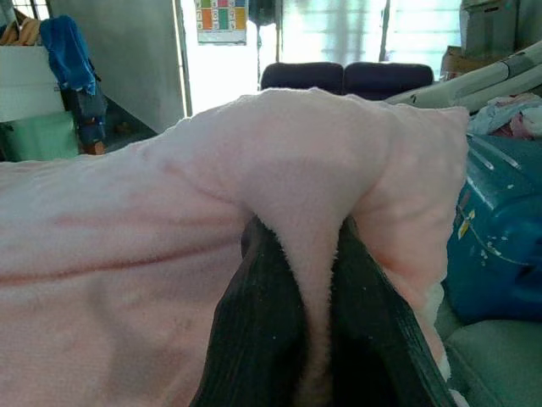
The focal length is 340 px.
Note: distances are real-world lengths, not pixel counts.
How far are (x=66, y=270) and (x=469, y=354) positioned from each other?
0.592 metres

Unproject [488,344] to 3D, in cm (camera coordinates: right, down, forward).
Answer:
(32.2, 21.6, 51.3)

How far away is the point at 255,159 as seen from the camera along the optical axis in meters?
0.087

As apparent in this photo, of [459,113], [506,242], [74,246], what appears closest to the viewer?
[74,246]

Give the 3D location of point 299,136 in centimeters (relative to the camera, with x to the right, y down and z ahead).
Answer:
(0.7, -1.6, 8.5)

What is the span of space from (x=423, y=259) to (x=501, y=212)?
0.570 metres

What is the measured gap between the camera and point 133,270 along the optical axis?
4.21 inches

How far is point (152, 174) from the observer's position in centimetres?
11.9

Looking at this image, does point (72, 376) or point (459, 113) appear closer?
point (72, 376)

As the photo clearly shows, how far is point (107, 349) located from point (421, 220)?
103 millimetres

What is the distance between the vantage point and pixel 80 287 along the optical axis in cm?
10.6

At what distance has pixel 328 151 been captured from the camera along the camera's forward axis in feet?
0.278

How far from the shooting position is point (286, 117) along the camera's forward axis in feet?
0.297

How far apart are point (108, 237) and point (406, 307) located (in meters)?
0.092

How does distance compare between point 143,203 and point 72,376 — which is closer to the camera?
point 72,376

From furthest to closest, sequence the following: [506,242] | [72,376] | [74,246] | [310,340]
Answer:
[506,242] > [74,246] > [72,376] > [310,340]

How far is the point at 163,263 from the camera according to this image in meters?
0.107

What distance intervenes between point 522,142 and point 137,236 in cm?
112.7

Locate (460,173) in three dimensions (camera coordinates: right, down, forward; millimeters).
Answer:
(72, -10, 131)

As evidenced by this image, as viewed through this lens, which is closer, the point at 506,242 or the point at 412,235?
the point at 412,235

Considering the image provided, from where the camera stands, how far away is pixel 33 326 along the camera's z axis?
0.100 metres

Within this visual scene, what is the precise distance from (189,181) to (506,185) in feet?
2.320

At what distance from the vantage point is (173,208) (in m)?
0.109
